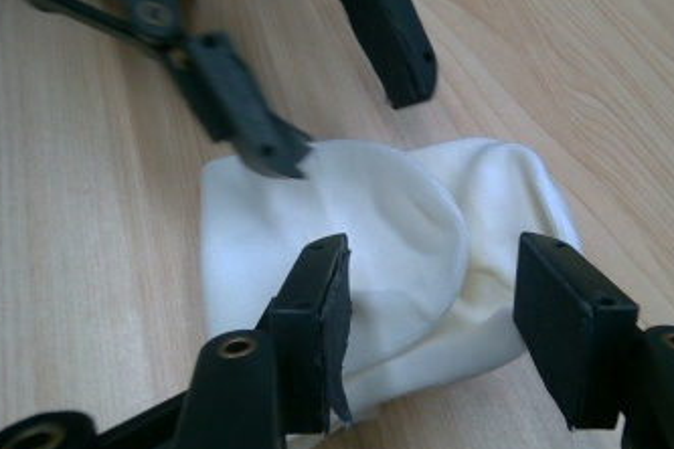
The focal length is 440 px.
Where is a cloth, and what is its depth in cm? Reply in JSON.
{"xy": [432, 207], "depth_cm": 10.1}
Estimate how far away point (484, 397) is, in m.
0.135
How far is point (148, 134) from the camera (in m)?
0.156
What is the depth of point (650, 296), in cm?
16.2
